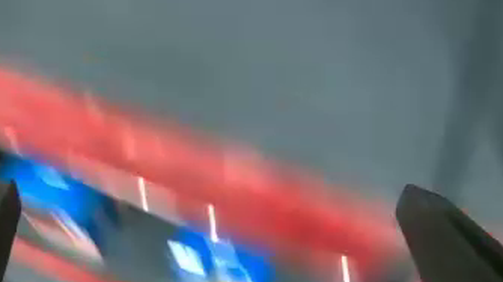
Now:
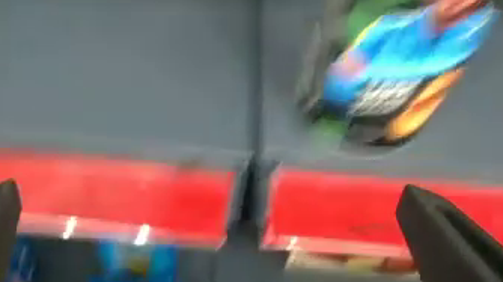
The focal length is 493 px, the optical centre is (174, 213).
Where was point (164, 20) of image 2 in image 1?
out of view
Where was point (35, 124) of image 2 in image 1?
[184, 103]
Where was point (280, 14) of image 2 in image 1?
out of view
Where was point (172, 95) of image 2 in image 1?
[345, 104]
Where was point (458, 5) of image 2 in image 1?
out of view
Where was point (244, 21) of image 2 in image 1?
[458, 21]
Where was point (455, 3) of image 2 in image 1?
out of view
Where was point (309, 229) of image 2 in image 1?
out of view
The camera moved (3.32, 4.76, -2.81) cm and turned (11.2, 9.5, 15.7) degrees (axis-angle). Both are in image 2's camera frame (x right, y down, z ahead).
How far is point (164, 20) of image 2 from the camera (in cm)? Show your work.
Same point in image 1: out of view, so can't triangulate
Depth ≈ 32.2 cm
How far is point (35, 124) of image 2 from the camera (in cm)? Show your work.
Same point in image 1: (184, 103)
Lens distortion: small
With the camera's turn undone = (184, 103) rotated by (-11.2, -9.5, -15.7) degrees = (86, 212)
Disparity in y = 212 - 124 = 88 px
Pixels from centre = 212 - 213 = -1 px
Depth = (focal length × move down - pixels from centre × move ahead) / disparity = (493 × 4.76 - (-1) × (-2.81)) / 88 = (2346.68 - 2.81) / 88 = 2343.87 / 88 = 26.6 cm
